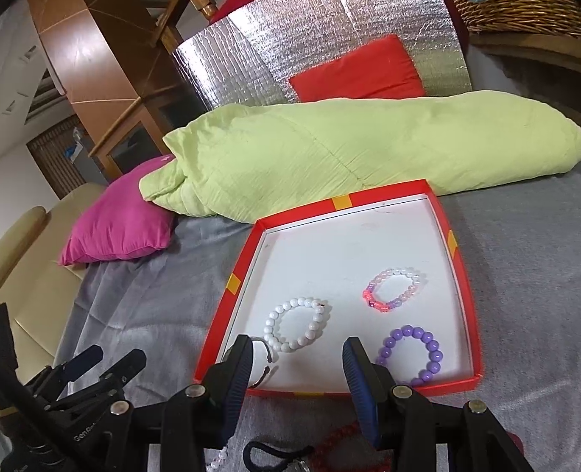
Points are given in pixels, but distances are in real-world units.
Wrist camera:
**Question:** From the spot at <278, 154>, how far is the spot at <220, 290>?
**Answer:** 0.225 metres

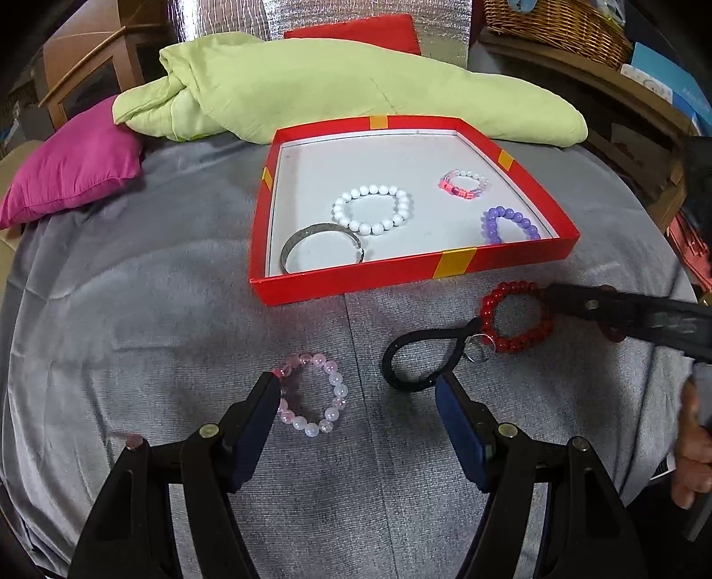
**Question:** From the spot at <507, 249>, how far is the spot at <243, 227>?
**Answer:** 0.227 metres

